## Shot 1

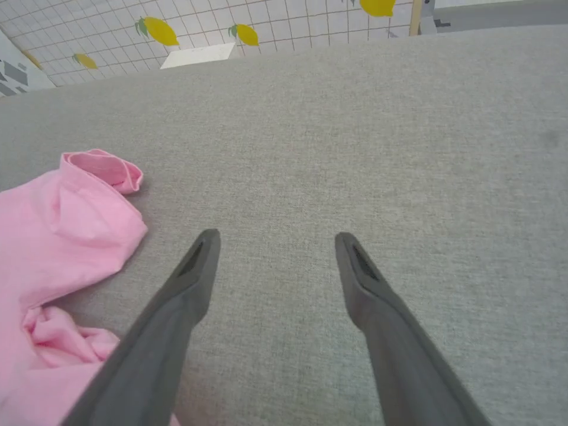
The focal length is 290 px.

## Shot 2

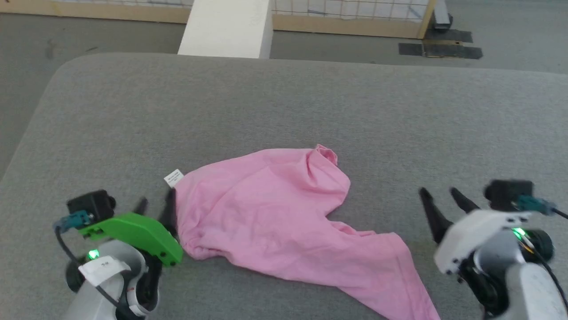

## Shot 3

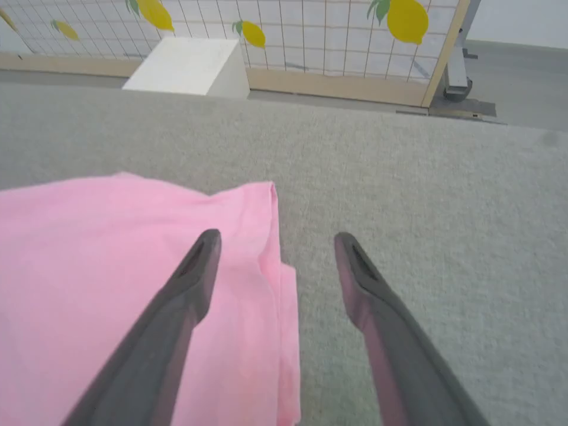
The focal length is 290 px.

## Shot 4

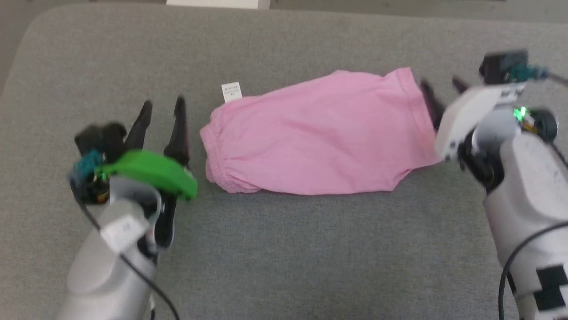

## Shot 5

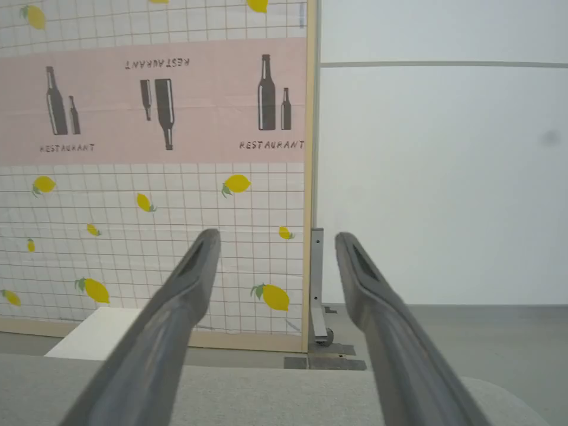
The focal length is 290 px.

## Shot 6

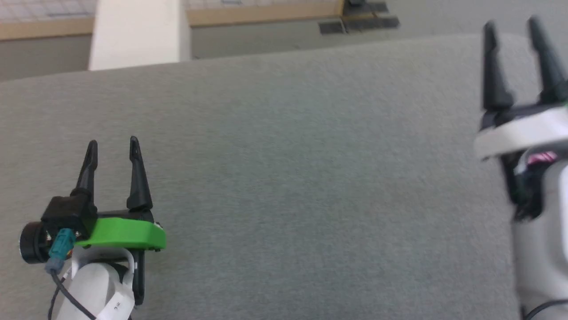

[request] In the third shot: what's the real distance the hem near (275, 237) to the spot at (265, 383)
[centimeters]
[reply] 7.4
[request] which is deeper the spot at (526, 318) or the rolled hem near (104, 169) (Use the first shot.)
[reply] rolled hem near (104, 169)
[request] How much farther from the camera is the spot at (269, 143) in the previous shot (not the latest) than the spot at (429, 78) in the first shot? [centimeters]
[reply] 52.8
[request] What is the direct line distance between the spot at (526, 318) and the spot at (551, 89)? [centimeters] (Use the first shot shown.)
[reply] 18.0
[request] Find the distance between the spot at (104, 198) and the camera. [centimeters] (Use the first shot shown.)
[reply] 19.5
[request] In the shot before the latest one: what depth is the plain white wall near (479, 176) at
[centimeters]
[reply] 96.3
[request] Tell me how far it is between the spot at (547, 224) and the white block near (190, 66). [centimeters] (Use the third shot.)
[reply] 70.7
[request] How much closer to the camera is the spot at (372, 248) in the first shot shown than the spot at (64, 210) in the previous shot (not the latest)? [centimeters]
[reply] 66.6
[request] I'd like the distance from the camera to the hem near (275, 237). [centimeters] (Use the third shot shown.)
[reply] 17.2
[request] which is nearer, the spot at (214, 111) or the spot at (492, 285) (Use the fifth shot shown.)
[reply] spot at (214, 111)
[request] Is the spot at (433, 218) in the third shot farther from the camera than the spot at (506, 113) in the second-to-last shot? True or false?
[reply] False.
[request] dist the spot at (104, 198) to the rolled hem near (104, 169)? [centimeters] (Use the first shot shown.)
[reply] 3.1
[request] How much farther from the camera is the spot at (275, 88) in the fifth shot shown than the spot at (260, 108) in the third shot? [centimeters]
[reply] 48.7
